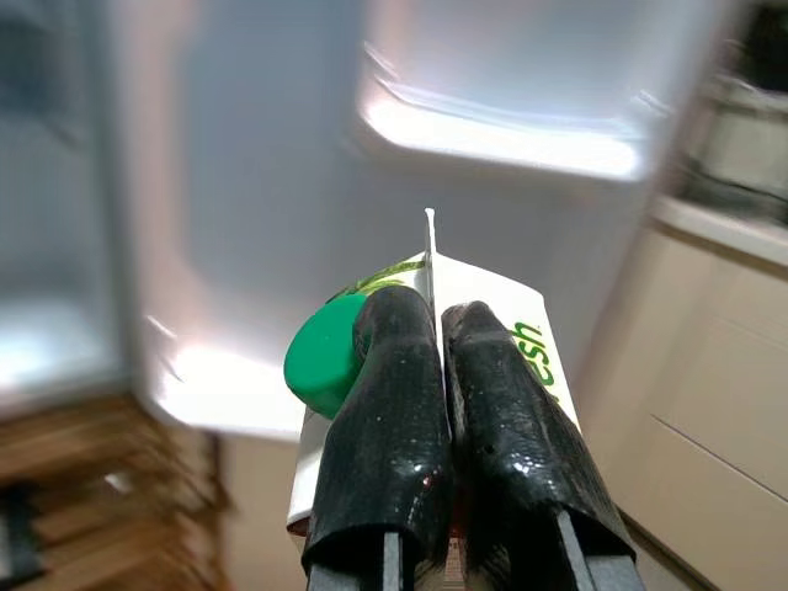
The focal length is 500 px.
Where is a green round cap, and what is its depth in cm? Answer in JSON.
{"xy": [321, 363], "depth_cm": 10.4}
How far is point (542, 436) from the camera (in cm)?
6.0
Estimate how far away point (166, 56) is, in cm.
31.1
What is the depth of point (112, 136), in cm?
34.7
